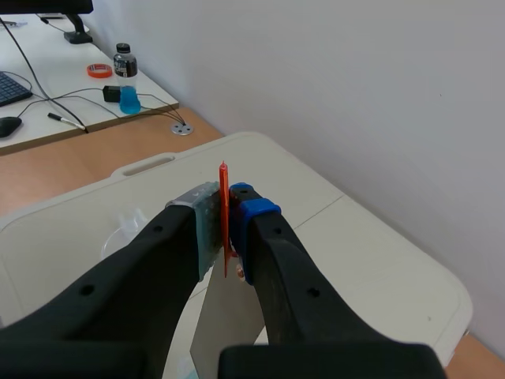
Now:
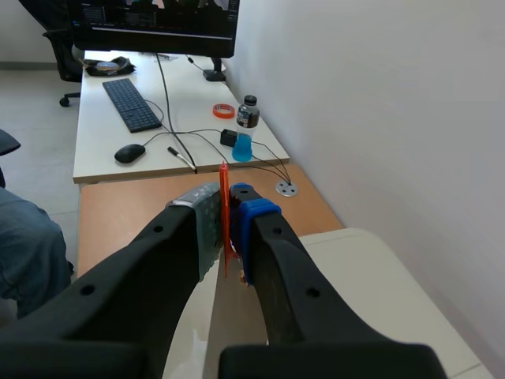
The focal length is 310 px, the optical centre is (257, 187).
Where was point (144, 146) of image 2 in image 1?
[18, 117]
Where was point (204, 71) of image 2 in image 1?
[65, 33]
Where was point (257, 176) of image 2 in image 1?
[152, 123]
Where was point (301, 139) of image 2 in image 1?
[184, 81]
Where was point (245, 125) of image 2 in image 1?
[124, 75]
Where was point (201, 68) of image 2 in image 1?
[60, 29]
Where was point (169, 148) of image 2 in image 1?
[49, 114]
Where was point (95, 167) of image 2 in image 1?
out of view
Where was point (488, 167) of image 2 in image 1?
[327, 58]
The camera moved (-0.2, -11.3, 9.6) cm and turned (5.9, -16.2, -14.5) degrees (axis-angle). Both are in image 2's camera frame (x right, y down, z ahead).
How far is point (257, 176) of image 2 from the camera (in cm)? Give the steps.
In image 1: (152, 123)
Lens distortion: small
Without the rotation = (152, 123) rotated by (-5.9, 16.2, 14.5) degrees = (258, 146)
Shift in y = 146 - 176 = -30 px
Pixels from centre = 146 - 187 = -41 px
Depth = (focal length * move down - pixels from centre * move ahead) / shift = (310 * (-11.3) - (-41) * 9.6) / (-30) = (-3503 - (-393.6)) / (-30) = -3109.4 / (-30) = 103.6 cm
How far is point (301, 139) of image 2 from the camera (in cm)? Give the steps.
In image 1: (184, 81)
Lens distortion: small
Without the rotation = (184, 81) rotated by (-5.9, 16.2, 14.5) degrees = (296, 113)
Shift in y = 113 - 139 = -26 px
Pixels from centre = 113 - 187 = -74 px
Depth = (focal length * move down - pixels from centre * move ahead) / shift = (310 * (-11.3) - (-74) * 9.6) / (-26) = (-3503 - (-710.4)) / (-26) = -2792.6 / (-26) = 107.4 cm
